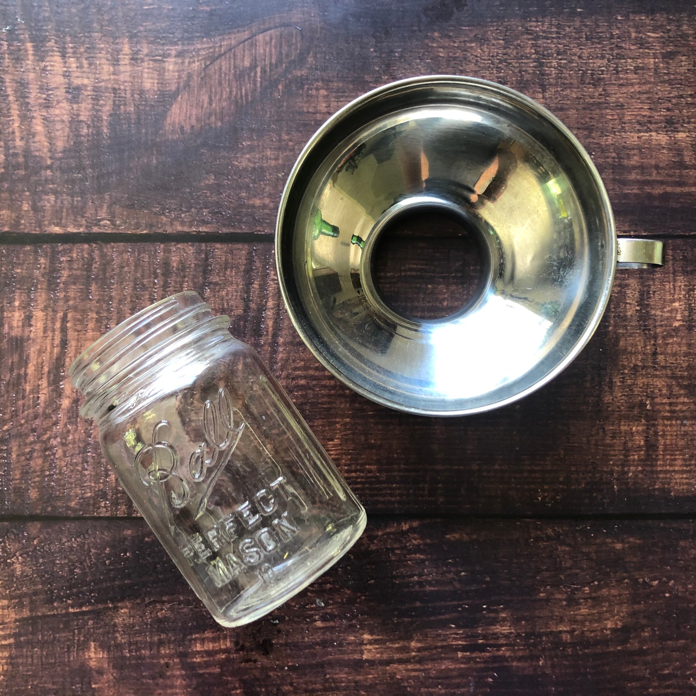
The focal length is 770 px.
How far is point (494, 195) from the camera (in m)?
0.348
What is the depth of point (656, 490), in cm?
35.3
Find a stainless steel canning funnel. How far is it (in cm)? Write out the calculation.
Pixel: (490, 201)
Opposite edges: (281, 206), (659, 262)
Apparent span = √((659 - 281)² + (262 - 206)²) = 382 px
True span ≈ 16.4 cm
Distance from the camera = focal length · true span / apparent span = 770 · 16.4 / 382 = 33.1 cm
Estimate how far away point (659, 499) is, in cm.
35.3
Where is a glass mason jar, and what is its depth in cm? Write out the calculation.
Pixel: (216, 458)
Opposite edges: (124, 322), (302, 586)
Apparent span = √((302 - 124)² + (586 - 322)²) = 318 px
True span ≈ 13.5 cm
Distance from the camera = focal length · true span / apparent span = 770 · 13.5 / 318 = 32.7 cm
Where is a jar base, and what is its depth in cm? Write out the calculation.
Pixel: (293, 581)
Opposite edges: (222, 624), (365, 522)
Apparent span = √((365 - 222)² + (624 - 522)²) = 176 px
True span ≈ 7.5 cm
Distance from the camera = focal length · true span / apparent span = 770 · 7.5 / 176 = 32.8 cm
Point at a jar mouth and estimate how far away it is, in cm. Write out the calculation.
Pixel: (140, 343)
Opposite edges: (73, 383), (205, 302)
Apparent span = √((205 - 73)² + (383 - 302)²) = 155 px
True span ≈ 6.2 cm
Distance from the camera = focal length · true span / apparent span = 770 · 6.2 / 155 = 30.8 cm
